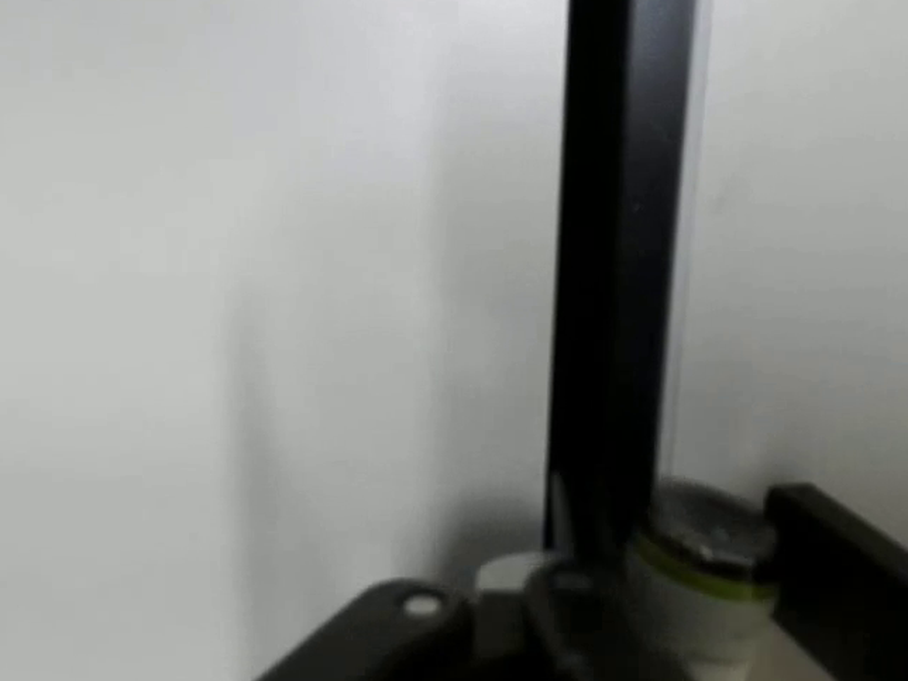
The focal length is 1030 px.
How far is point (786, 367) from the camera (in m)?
0.16
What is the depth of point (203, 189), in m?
0.17
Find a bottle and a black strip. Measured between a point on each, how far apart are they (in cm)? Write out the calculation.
Bottle: at (718, 625), depth ≈ 14.8 cm
Black strip: at (615, 262), depth ≈ 15.4 cm
Offset in the image plane ≈ 5.5 cm
Depth offset = 15.4 - 14.8 = 0.6 cm
Total distance = sqrt(offset in the image plane^2 + depth offset^2) = sqrt(5.5^2 + 0.6^2) = 5.5 cm
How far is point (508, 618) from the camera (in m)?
0.13
